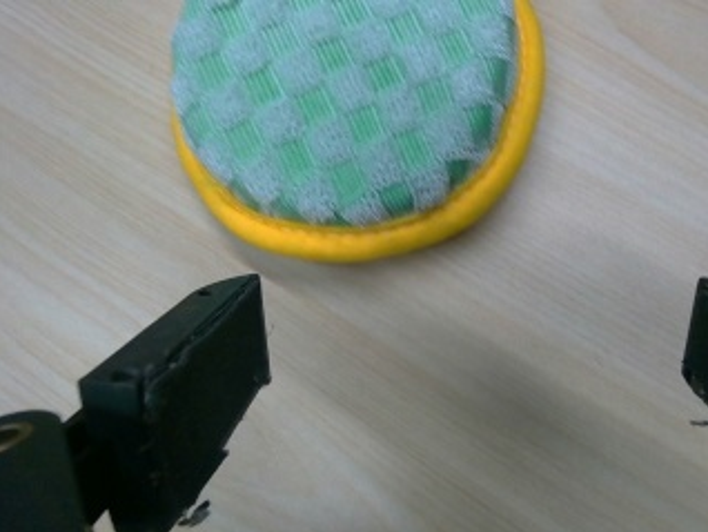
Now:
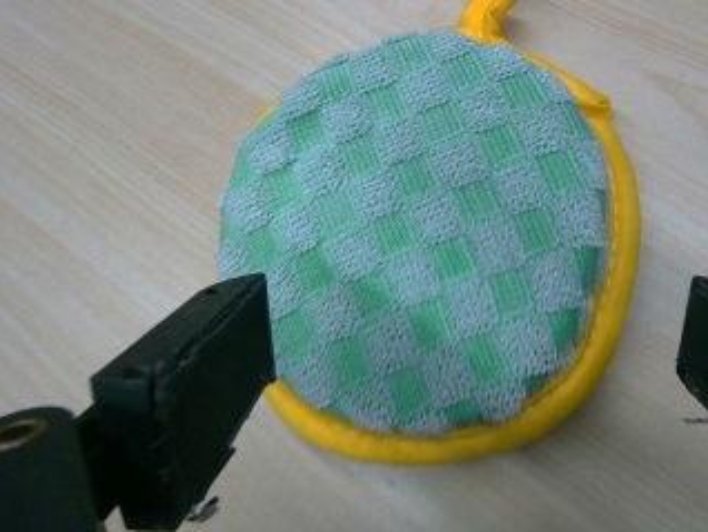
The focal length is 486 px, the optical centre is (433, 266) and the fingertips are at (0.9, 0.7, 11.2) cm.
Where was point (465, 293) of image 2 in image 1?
[395, 99]
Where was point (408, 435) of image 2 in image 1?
[350, 222]
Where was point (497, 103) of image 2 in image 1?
out of view
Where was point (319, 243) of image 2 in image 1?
[266, 65]
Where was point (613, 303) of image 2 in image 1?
[520, 125]
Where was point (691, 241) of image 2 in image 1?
[587, 87]
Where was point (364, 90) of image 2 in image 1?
out of view
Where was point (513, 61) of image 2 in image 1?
out of view
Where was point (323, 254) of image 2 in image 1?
[270, 74]
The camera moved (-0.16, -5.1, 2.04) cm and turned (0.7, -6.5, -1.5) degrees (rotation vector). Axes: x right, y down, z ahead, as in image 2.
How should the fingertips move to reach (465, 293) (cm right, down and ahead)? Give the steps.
Match in image 1: (395, 99)
Lens distortion: small
Corrected for the turn = (395, 99) rotated by (-0.7, 6.5, 1.5) degrees = (455, 106)
Disparity in y = 106 − 293 = -187 px
Pixels from centre = 106 − 266 = -160 px
Depth = (focal length × move down − pixels from centre × move ahead) ÷ disparity = (486 × (-5.1) − (-160) × 2.04) ÷ (-187) = (-2478.6 − (-326.4)) ÷ (-187) = -2152.2 ÷ (-187) = 11.5 cm
Right of the camera = (x − centre x) × depth ÷ focal length = (465 − 433) × 11.5 ÷ 486 = 0.8 cm
Down from the camera = (y − centre y) × depth ÷ focal length = (293 − 266) × 11.5 ÷ 486 = 0.6 cm
From the fingertips = (right, down, depth) − fingertips = (0.8, 0.6, 11.5) − (0.9, 0.7, 11.2) = (-0.1, -0.1, 0.3) cm
Would closing now pinch that exact spot? yes
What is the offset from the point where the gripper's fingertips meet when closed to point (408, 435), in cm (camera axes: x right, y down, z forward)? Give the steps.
Match in image 1: (350, 222)
Lens distortion: small
Corrected for the turn = (350, 222) rotated by (-0.7, 6.5, 1.5) degrees = (407, 227)
Disparity in y = 227 − 435 = -208 px
Pixels from centre = 227 − 266 = -39 px
Depth = (focal length × move down − pixels from centre × move ahead) ÷ disparity = (486 × (-5.1) − (-39) × 2.04) ÷ (-208) = (-2478.6 − (-79.56)) ÷ (-208) = -2399.04 ÷ (-208) = 11.5 cm
Right of the camera = (x − centre x) × depth ÷ focal length = (408 − 433) × 11.5 ÷ 486 = -0.6 cm
Down from the camera = (y − centre y) × depth ÷ focal length = (435 − 266) × 11.5 ÷ 486 = 4.0 cm
From the fingertips = (right, down, depth) − fingertips = (-0.6, 4.0, 11.5) − (0.9, 0.7, 11.2) = (-1.5, 3.3, 0.3) cm
Would closing now pinch that exact spot? no
